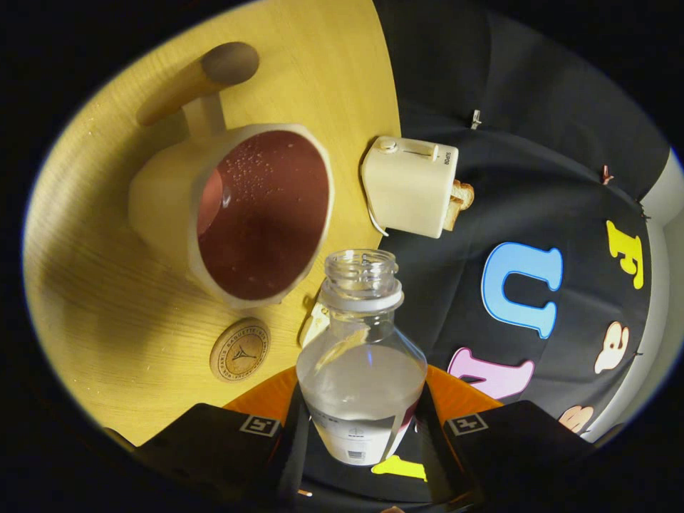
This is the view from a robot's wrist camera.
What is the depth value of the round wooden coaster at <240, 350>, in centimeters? 21.2 centimeters
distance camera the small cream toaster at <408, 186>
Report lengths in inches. 13.5 inches
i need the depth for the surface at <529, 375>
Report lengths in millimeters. 419 millimeters
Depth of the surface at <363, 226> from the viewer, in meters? 0.493 meters
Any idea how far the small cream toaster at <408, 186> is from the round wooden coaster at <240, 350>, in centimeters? 34.5 centimeters
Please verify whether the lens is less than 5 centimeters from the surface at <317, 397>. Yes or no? No
